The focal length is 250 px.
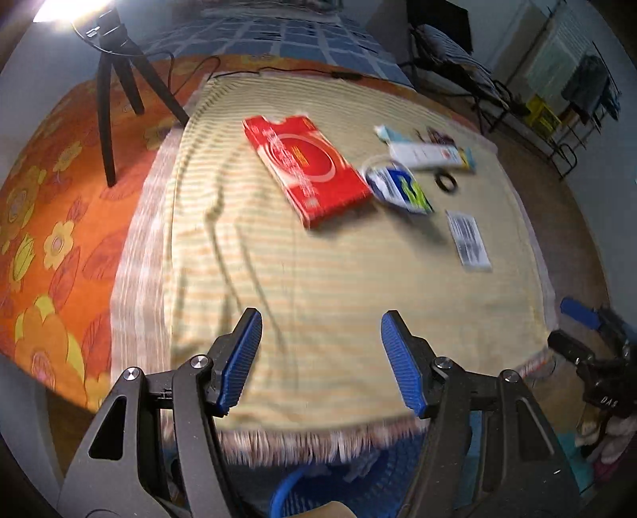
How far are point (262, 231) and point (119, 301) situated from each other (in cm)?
14.8

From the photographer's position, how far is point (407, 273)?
23.0 centimetres

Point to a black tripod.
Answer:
(105, 99)

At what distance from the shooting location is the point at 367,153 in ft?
0.95

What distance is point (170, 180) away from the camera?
8.31 inches

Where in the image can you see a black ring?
(445, 181)

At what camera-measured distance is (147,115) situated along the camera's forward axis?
0.857 feet

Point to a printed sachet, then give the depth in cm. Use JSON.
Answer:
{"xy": [469, 243], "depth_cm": 27.3}

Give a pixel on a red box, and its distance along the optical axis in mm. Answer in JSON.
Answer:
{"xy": [305, 163], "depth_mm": 230}

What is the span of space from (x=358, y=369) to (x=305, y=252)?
0.358 ft

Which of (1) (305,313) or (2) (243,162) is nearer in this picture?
(1) (305,313)

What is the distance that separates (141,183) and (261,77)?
0.26 meters

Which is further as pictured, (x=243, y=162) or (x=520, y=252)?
(x=520, y=252)

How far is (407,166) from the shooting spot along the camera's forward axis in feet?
0.95

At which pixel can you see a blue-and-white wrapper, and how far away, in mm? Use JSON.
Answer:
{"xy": [400, 187], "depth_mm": 246}

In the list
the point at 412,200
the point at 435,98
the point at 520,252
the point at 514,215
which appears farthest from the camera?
the point at 435,98

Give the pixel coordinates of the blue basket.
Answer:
(290,494)

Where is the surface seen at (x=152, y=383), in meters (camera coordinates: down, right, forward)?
(0.046, -0.060, 0.063)

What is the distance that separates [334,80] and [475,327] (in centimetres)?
42.6

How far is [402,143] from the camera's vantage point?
293mm

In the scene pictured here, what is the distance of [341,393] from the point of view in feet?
0.56

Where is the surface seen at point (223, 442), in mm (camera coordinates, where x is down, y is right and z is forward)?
(146, -75, 135)

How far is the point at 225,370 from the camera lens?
72 mm
